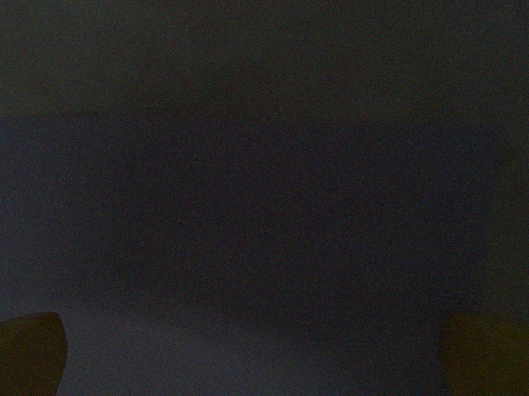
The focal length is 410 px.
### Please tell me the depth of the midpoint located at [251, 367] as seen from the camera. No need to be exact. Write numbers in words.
ten centimetres

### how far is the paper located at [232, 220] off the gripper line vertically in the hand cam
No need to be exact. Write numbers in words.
two centimetres up

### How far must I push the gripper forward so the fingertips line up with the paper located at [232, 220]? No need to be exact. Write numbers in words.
two centimetres

